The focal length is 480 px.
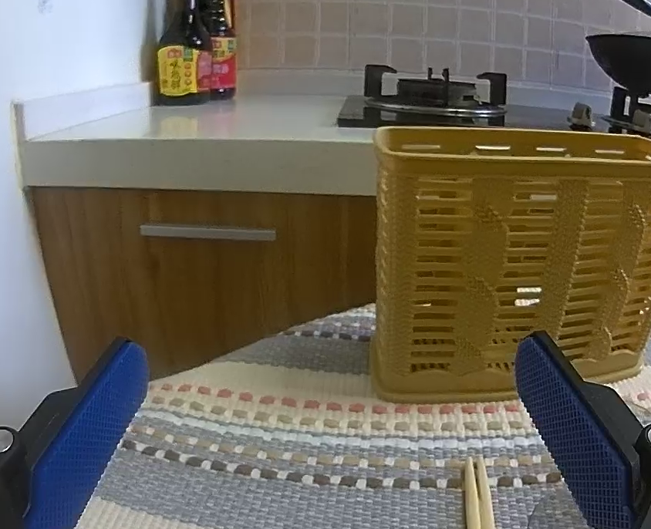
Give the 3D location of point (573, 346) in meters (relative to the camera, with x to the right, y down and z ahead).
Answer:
(0.146, 0.052, 0.252)

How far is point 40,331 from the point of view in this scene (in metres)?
0.504

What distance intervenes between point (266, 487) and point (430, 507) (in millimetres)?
79

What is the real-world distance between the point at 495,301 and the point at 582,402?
0.530 ft

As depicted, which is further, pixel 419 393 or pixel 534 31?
pixel 534 31

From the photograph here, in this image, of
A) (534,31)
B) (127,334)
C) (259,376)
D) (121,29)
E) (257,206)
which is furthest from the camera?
(534,31)

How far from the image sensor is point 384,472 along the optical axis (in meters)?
0.222

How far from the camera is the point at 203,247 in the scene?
47.4 centimetres

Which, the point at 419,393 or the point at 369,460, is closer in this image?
the point at 369,460

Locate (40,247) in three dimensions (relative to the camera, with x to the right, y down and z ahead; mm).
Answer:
(-342, -11, 498)

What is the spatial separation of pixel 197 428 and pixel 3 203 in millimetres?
358

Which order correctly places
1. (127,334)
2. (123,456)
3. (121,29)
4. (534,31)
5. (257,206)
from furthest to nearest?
(534,31), (121,29), (127,334), (257,206), (123,456)

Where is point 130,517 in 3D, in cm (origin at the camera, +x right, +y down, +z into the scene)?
(-9.2, 12.3, 19.0)

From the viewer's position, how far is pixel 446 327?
0.248 m

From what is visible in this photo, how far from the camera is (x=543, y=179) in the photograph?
0.205 m

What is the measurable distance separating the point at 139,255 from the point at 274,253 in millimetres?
151

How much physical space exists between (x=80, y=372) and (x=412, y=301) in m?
0.523

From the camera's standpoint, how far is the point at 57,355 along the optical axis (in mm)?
542

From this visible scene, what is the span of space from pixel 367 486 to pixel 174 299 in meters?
0.354

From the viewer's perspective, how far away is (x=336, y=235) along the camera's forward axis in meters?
0.455

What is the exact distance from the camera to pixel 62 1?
18.06 inches

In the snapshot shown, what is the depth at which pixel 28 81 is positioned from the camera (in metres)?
0.434

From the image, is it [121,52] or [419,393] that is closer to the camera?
[419,393]
